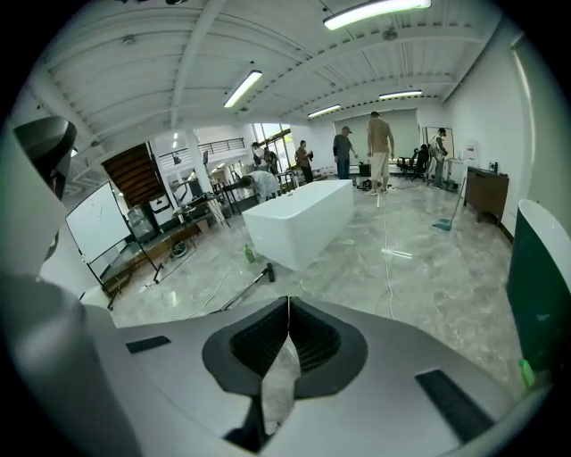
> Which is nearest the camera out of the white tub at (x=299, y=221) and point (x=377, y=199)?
white tub at (x=299, y=221)
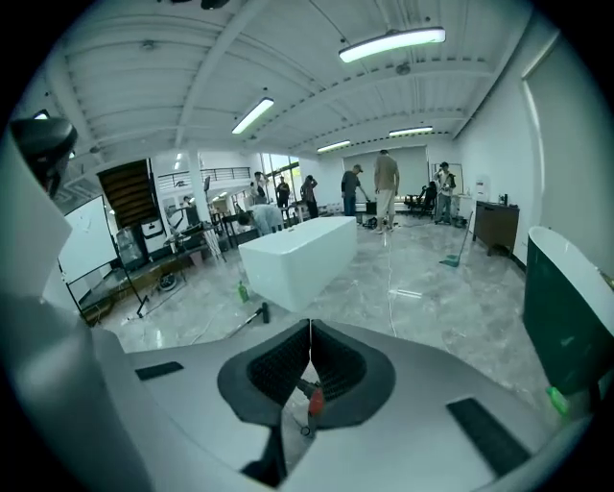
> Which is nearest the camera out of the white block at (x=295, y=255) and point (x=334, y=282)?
white block at (x=295, y=255)
